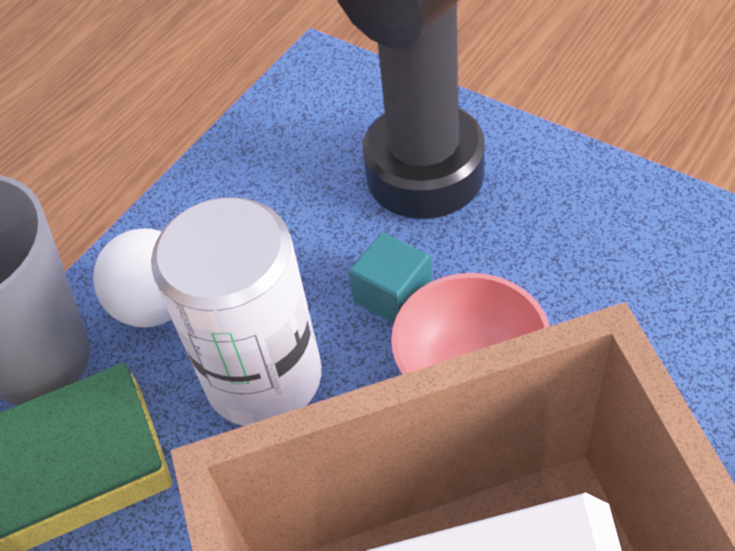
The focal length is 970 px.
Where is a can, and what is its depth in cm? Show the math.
Location: (239, 308)
Opposite edges: (177, 329), (302, 288)
Size in pixels = √((302 − 177)² + (329 − 288)²) = 132 px
Physical size ≈ 6.3 cm
Distance from the camera = focal length × physical size / size in pixels = 970 × 6.3 / 132 = 46.3 cm
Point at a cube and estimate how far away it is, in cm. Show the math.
Location: (389, 275)
Opposite edges: (363, 307), (414, 247)
Size in pixels = √((414 − 363)² + (307 − 247)²) = 79 px
Physical size ≈ 4.6 cm
Distance from the camera = focal length × physical size / size in pixels = 970 × 4.6 / 79 = 56.5 cm
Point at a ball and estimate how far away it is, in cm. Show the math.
Location: (130, 280)
Opposite edges: (124, 233), (135, 326)
Size in pixels = √((135 − 124)² + (326 − 233)²) = 94 px
Physical size ≈ 5.3 cm
Distance from the camera = focal length × physical size / size in pixels = 970 × 5.3 / 94 = 54.7 cm
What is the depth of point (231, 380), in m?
0.49
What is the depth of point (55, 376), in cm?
53.8
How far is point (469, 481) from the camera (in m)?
0.48
